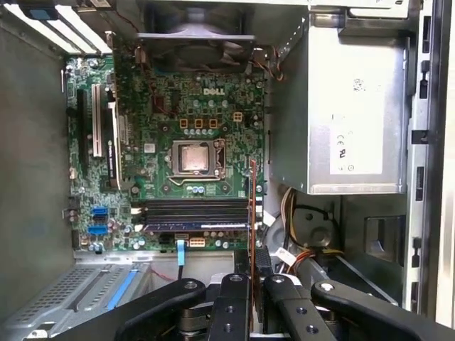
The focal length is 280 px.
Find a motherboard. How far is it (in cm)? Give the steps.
Location: (165, 145)
Opposite edges: (69, 146), (263, 147)
Apparent size = sqrt((263 - 69)**2 + (147 - 146)**2) = 194 px
True size ~ 24.4 cm
Distance = focal length * true size / apparent size = 280 * 24.4 / 194 = 35.2 cm
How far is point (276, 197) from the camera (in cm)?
37.6
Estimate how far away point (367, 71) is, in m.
0.217
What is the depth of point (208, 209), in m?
0.357
